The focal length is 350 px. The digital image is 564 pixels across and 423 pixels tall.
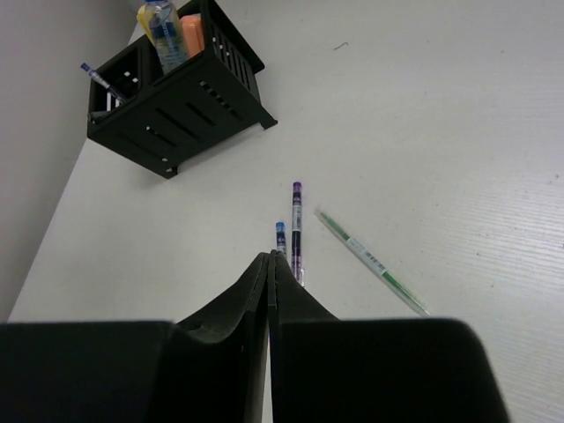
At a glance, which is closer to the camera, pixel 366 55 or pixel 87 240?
pixel 366 55

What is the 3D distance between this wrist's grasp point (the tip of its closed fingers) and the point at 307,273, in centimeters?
22.0

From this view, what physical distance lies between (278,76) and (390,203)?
0.796 ft

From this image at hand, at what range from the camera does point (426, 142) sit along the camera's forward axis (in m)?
0.347

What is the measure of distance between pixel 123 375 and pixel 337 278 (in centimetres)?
32.7

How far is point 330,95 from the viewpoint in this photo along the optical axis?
418 mm

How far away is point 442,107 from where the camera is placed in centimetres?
35.0

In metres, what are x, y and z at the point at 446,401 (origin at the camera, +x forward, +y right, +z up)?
(0.029, 0.014, -0.016)

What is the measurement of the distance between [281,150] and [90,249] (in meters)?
0.349

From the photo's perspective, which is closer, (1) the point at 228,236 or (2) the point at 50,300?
(1) the point at 228,236

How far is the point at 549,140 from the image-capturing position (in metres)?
0.297

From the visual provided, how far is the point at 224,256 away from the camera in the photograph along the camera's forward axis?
0.418 m

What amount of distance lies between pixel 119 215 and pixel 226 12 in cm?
37.1

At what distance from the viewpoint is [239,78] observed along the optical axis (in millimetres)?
394

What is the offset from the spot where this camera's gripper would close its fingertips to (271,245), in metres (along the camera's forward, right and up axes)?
(0.243, -0.008, -0.016)

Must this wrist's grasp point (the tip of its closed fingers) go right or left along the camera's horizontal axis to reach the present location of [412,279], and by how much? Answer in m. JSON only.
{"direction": "right", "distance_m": 0.122}

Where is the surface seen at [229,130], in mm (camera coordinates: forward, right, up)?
(437, -68, 105)

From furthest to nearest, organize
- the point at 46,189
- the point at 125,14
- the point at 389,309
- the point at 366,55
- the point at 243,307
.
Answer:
the point at 125,14, the point at 46,189, the point at 366,55, the point at 389,309, the point at 243,307

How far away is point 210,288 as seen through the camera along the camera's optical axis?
1.356ft

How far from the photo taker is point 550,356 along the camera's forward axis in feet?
0.835

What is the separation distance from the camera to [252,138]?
1.493 feet

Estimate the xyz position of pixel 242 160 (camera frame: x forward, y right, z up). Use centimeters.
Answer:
(45.1, -5.3, 6.9)

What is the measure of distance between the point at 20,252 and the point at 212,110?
1.635ft

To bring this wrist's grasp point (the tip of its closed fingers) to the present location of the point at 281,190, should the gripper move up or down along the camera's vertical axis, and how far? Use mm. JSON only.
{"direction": "up", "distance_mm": 47}

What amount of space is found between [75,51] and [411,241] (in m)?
0.730

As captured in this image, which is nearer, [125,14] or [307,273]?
[307,273]

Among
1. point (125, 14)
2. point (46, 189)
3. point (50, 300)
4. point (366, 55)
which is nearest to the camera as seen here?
point (366, 55)
